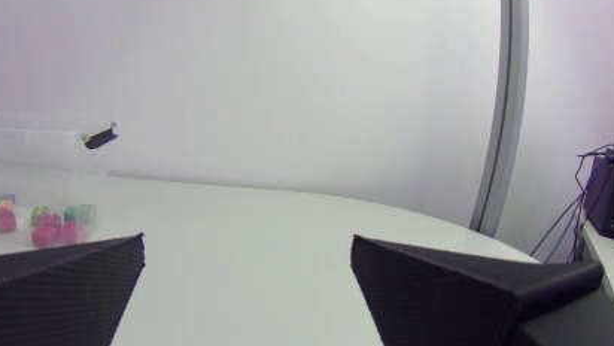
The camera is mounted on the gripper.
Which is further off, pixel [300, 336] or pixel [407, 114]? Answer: pixel [407, 114]
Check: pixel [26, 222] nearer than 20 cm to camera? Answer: no
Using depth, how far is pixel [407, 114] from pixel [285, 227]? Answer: about 45.3 cm
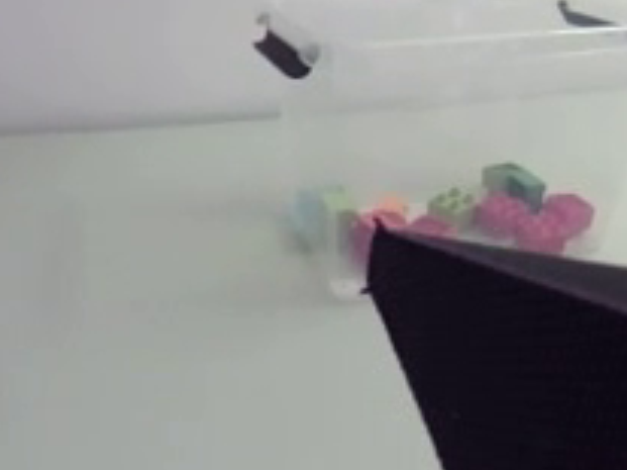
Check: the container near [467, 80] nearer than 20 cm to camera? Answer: no
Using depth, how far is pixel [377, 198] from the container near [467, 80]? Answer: about 9.1 cm
